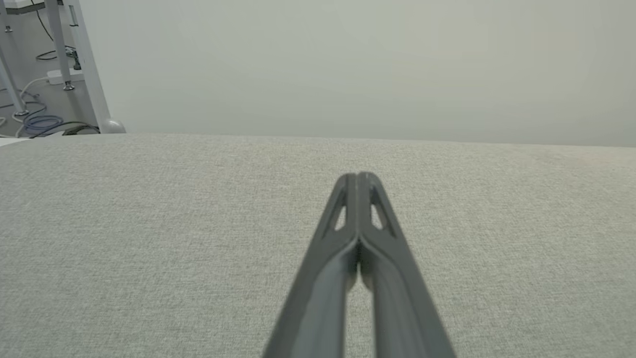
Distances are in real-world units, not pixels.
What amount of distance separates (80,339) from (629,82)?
879 millimetres

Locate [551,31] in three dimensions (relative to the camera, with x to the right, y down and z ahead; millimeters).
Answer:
(406, -256, 567)

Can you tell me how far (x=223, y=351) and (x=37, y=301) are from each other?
5.30 inches

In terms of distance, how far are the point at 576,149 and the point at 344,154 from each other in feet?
1.149

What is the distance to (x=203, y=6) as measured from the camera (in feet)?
1.914

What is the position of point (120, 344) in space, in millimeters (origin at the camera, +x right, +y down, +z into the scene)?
(-119, 100, 224)

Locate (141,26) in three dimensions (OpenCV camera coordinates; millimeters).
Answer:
(-301, -262, 610)

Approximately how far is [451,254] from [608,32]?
1.911 feet

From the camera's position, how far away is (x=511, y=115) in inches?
26.18

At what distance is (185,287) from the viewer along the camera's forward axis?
25.7 centimetres

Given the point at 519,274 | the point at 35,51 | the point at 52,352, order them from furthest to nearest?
the point at 35,51 → the point at 519,274 → the point at 52,352

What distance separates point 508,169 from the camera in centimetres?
40.2

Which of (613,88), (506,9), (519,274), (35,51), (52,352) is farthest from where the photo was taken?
(35,51)

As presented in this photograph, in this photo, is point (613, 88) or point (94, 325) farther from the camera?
point (613, 88)

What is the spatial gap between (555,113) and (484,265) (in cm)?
55.0

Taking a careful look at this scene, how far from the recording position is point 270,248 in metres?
0.285

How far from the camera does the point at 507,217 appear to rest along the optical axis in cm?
32.3

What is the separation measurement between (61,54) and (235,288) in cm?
154.8

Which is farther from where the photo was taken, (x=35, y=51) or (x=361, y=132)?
(x=35, y=51)

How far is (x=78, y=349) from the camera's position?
221 millimetres

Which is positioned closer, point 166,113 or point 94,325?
point 94,325

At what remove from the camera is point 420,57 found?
24.04 inches

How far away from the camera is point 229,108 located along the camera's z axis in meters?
0.690
